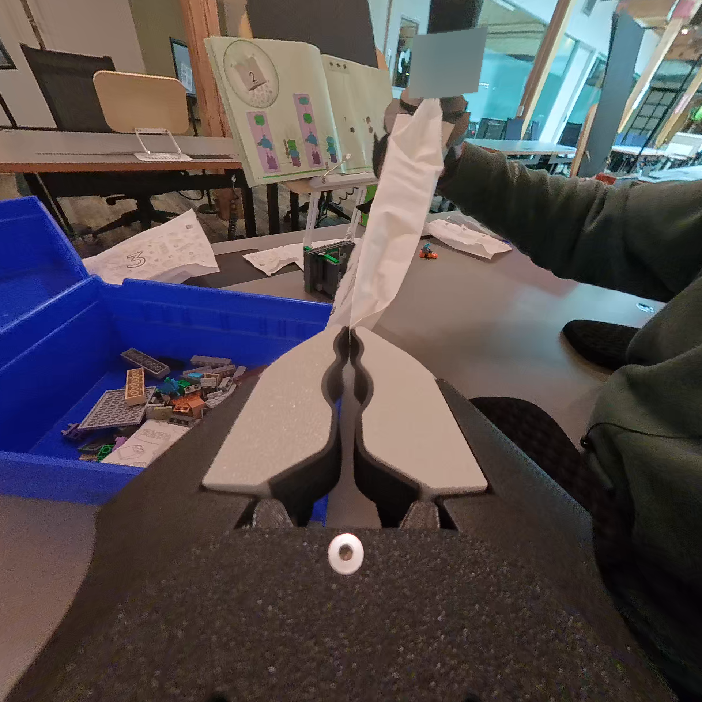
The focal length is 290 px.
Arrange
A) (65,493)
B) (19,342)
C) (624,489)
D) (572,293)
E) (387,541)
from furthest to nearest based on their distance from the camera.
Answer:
(572,293), (624,489), (19,342), (65,493), (387,541)

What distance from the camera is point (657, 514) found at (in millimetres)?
244

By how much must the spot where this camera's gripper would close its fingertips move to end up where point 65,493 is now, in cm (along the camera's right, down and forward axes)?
(-21.7, 11.8, 8.2)

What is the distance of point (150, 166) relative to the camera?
4.352 ft

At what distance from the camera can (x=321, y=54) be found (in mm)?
489

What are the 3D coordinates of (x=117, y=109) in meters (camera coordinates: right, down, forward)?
(-1.020, -1.056, 1.289)

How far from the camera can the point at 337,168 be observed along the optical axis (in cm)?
53.3

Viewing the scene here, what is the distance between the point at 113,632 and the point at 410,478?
5.3cm

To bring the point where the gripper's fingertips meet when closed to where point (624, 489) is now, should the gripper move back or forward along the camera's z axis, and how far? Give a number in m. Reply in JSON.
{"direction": "forward", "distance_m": 0.141}

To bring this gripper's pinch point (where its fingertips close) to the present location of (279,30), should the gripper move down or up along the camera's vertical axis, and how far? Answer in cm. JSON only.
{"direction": "up", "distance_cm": 46.5}

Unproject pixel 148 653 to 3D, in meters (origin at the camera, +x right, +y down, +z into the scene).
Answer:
(-0.026, 0.040, 0.039)

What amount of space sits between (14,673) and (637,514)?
466 mm

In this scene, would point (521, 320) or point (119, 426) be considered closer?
point (119, 426)

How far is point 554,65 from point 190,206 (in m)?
6.258

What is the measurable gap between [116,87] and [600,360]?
192.4cm

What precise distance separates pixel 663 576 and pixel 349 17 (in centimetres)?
86.2

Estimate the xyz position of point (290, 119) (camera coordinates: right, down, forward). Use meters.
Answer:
(-0.094, -0.363, 0.461)

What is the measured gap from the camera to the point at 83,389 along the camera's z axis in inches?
12.79

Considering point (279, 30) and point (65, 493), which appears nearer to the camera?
point (65, 493)

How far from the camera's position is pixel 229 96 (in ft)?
1.349

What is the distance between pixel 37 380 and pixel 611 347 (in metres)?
0.755

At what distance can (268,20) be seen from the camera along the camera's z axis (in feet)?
1.389

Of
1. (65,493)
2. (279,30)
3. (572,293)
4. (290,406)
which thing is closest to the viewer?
(290,406)

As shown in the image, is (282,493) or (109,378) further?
(109,378)

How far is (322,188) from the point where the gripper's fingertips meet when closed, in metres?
0.486

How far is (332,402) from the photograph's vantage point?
100mm

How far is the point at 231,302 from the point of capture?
13.46 inches
